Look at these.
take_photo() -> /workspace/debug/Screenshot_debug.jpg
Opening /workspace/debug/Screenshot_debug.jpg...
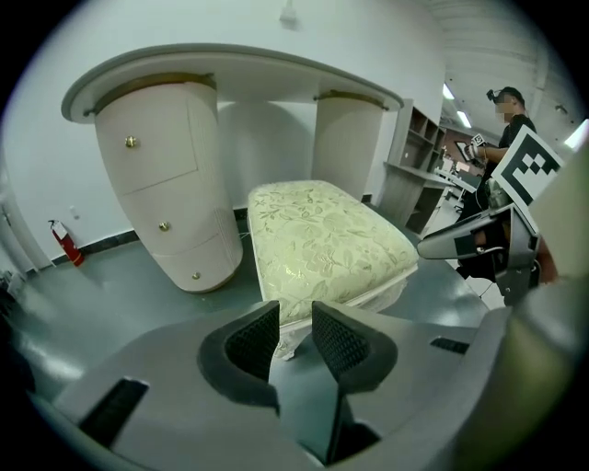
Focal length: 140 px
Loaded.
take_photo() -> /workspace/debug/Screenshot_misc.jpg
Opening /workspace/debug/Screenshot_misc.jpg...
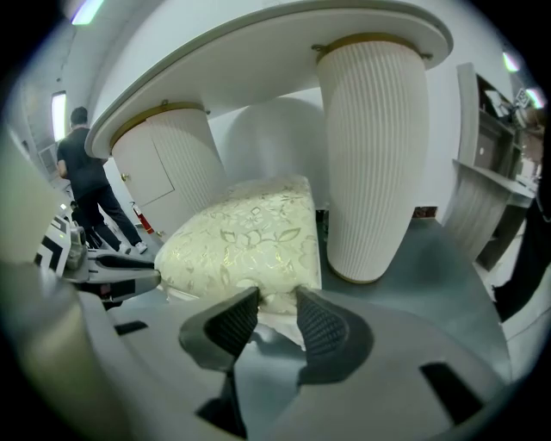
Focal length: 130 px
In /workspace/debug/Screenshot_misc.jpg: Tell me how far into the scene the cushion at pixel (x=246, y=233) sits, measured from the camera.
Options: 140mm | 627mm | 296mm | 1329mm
140mm
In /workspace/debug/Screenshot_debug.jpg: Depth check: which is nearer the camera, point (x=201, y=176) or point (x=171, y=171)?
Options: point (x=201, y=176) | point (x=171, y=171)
point (x=171, y=171)
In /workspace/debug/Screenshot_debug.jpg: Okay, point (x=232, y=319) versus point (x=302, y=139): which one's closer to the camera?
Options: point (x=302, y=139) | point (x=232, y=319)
point (x=232, y=319)
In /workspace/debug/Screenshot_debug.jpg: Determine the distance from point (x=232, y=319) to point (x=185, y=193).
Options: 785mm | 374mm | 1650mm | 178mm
374mm
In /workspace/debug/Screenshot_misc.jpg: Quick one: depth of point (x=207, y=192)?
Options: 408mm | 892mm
408mm
